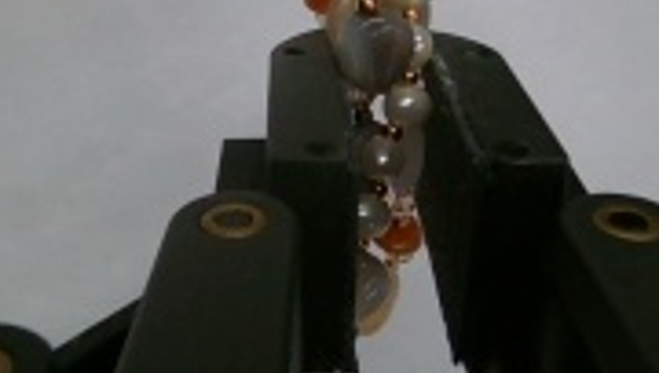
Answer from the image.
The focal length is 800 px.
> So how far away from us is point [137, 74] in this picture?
~172 mm
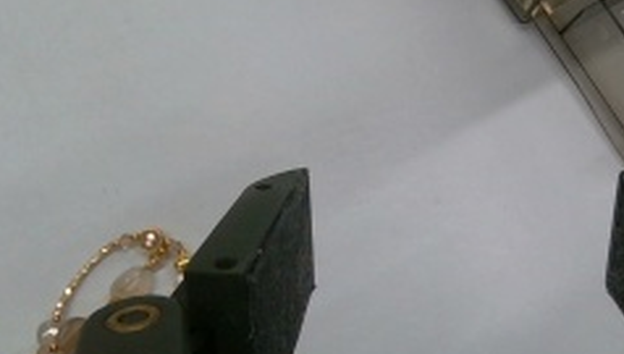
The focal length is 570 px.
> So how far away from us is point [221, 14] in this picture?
~203 mm
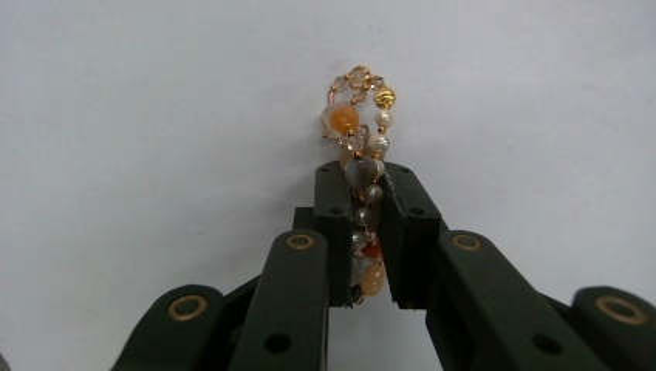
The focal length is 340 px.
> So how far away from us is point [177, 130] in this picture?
~108 mm
